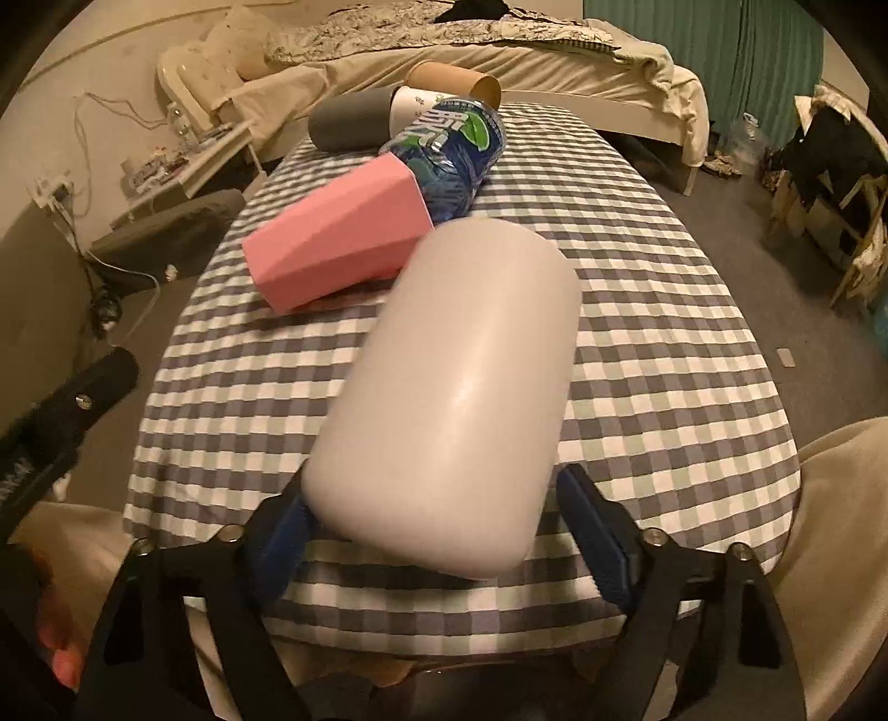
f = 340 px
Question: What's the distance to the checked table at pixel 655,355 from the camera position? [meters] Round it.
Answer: 0.15 m

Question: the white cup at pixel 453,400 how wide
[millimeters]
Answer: 61 mm

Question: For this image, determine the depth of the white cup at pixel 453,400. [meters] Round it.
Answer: 0.08 m

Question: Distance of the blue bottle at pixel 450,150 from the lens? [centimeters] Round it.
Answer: 17 cm

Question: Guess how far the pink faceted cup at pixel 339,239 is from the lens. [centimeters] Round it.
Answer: 15 cm

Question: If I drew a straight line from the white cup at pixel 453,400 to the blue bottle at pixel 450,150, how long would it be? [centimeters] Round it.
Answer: 16 cm

